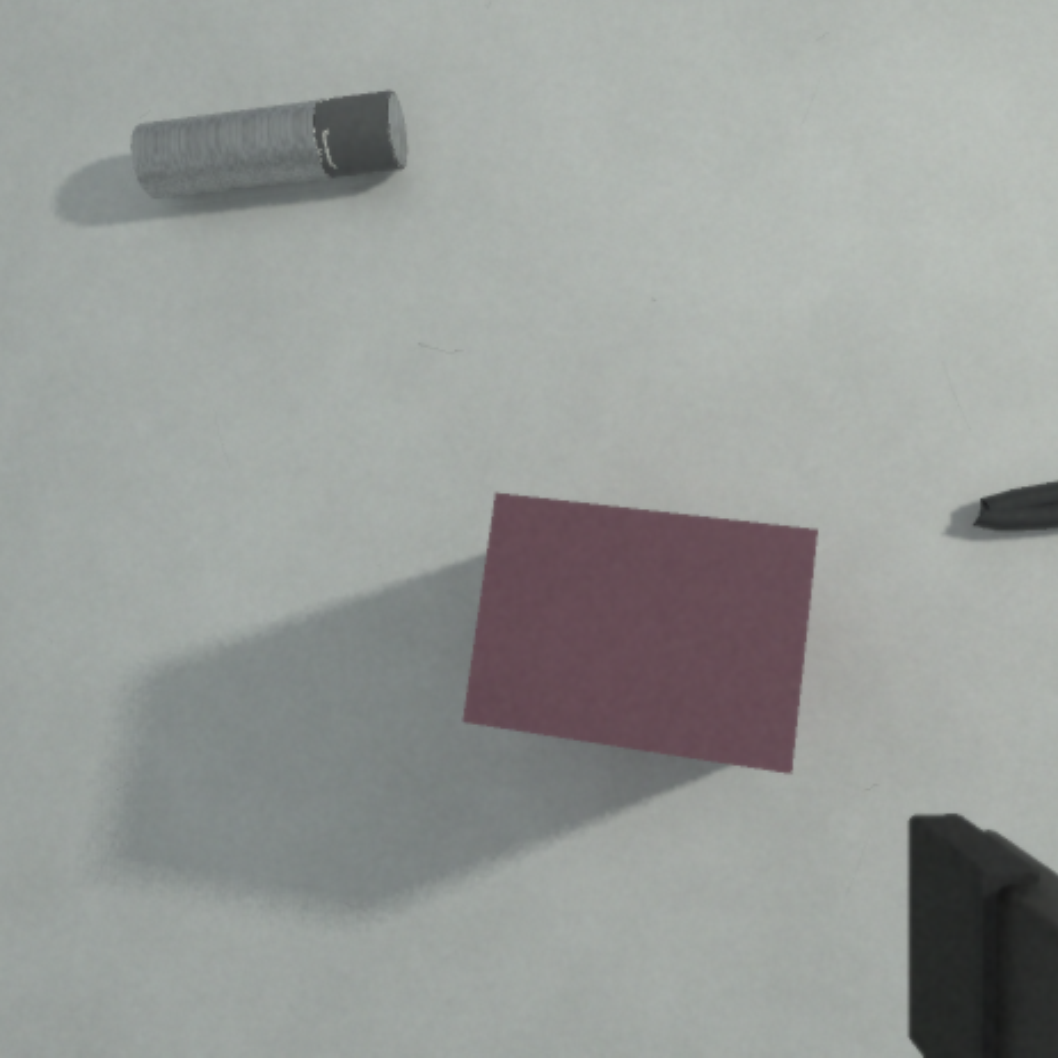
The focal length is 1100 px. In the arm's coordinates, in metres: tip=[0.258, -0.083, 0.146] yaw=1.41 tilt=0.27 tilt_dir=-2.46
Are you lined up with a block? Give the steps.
Block: pixel (643, 629)
Where the gripper would land: (560, 795)
Error right in the picture ≈ 0.023 m
Error up in the picture ≈ 0.034 m
Picture right, in the arm's axes = (cos(yaw), sin(yaw)) = (cos(1.41), sin(1.41)) = (0.160, 0.987)
Picture up, in the arm's axes = (-sin(yaw), cos(yaw)) = (-0.987, 0.160)
Move = error right * picture right + error up * picture up = 0.023 * (0.160, 0.987) + 0.034 * (-0.987, 0.160) = (-0.030, 0.028) m
Target = tip + move = (0.258, -0.083) + (-0.030, 0.028) = (0.228, -0.055) m
Distance to move = sqrt((-0.030)^2 + 0.028^2) = 0.041 m
Lined up (within 0.02 m)? 0.041 >= 0.02, so no
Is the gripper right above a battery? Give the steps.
Battery: pixel (270, 145)
Where the gripper would land: (560, 795)
Error right in the picture ≈ -0.063 m
Error up in the picture ≈ 0.153 m
Picture right, in the arm's axes = (cos(yaw), sin(yaw)) = (cos(1.41), sin(1.41)) = (0.160, 0.987)
Picture up, in the arm's axes = (-sin(yaw), cos(yaw)) = (-0.987, 0.160)
Move = error right * picture right + error up * picture up = -0.063 * (0.160, 0.987) + 0.153 * (-0.987, 0.160) = (-0.161, -0.038) m
Target = tip + move = (0.258, -0.083) + (-0.161, -0.038) = (0.097, -0.121) m
Distance to move = sqrt((-0.161)^2 + (-0.038)^2) = 0.165 m
Lined up (within 0.02 m)? 0.165 >= 0.02, so no
